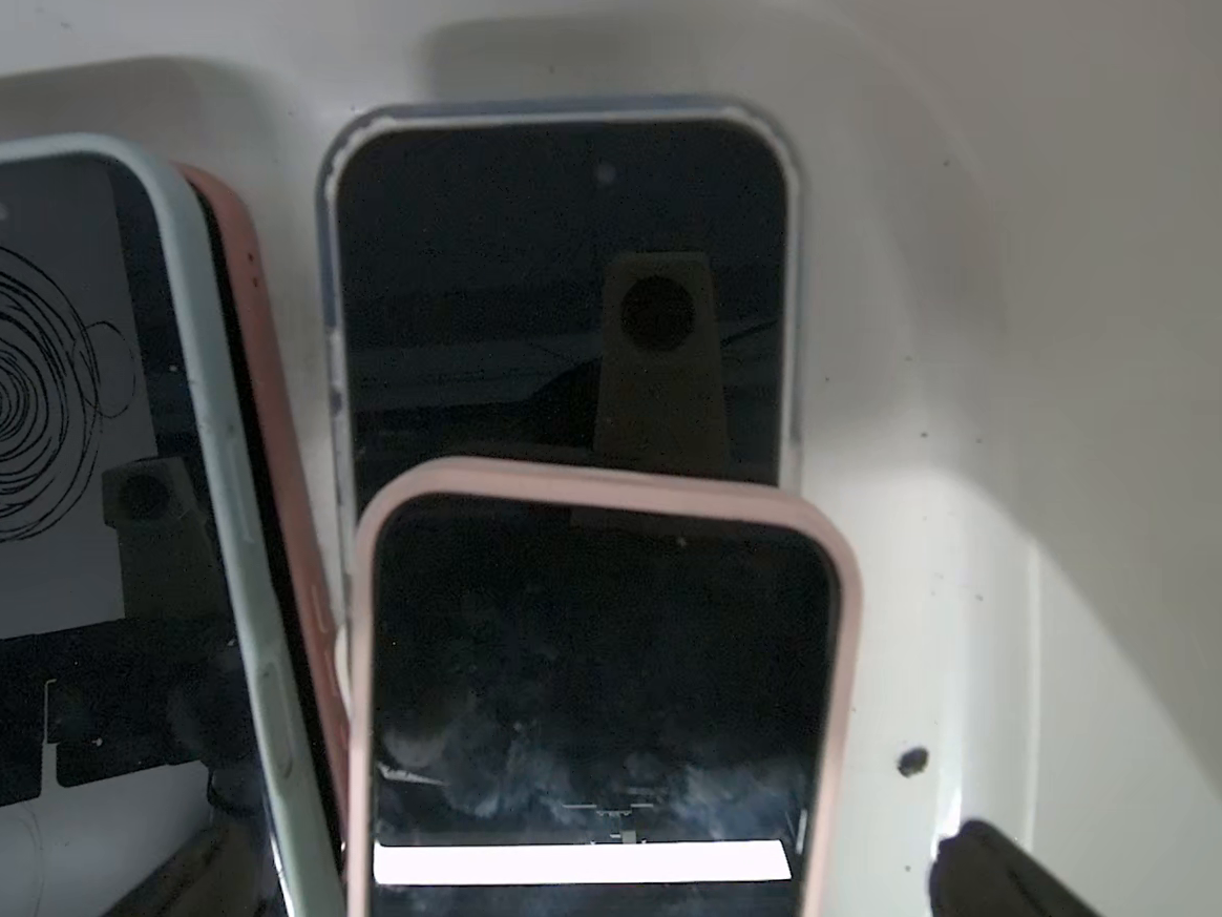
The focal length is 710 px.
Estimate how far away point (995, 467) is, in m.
0.14
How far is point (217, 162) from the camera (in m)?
0.14
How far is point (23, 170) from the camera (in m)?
0.12
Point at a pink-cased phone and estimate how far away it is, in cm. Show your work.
Position in the image: (593, 758)
Edges: (349, 771), (839, 789)
Apparent size = sqrt((839 - 349)^2 + (789 - 771)^2) = 490 px
Physical size ≈ 7.5 cm
Depth = focal length * physical size / apparent size = 710 * 7.5 / 490 = 10.9 cm
